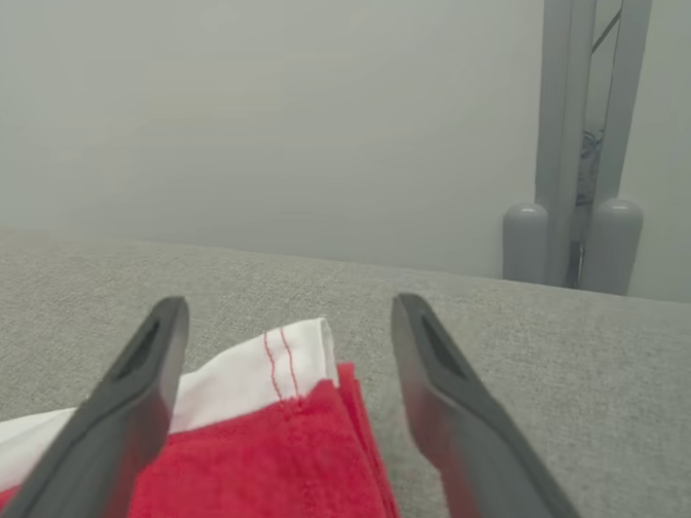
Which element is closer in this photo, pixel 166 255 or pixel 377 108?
pixel 166 255

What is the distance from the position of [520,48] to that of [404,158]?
0.452 ft

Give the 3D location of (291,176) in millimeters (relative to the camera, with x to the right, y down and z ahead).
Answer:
(-62, -93, 564)

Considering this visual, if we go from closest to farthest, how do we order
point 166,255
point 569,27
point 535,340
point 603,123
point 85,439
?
1. point 85,439
2. point 535,340
3. point 166,255
4. point 569,27
5. point 603,123

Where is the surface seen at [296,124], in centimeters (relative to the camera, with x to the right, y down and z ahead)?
(-5.2, -13.9, 52.1)

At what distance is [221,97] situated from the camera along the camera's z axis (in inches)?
21.00

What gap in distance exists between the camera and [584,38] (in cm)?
40.1

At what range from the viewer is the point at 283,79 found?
0.496 meters

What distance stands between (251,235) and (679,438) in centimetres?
53.7

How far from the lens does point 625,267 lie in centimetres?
49.7

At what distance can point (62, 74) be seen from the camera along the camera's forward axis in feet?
1.941

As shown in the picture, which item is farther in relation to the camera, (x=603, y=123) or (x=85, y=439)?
(x=603, y=123)

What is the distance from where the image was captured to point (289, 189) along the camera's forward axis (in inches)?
22.74

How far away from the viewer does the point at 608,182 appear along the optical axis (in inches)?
18.35

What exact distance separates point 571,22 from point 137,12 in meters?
0.407

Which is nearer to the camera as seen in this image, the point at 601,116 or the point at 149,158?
the point at 601,116

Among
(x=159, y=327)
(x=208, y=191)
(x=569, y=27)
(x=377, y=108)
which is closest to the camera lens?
(x=159, y=327)

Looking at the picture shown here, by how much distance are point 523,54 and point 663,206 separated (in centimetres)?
18.0

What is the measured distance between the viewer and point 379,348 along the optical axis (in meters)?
0.200

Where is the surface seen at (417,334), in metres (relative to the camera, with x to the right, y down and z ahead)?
(0.013, 0.014, 0.095)

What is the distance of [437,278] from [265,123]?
0.354 meters

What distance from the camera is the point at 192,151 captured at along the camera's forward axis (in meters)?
0.593

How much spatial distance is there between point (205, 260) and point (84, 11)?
419mm
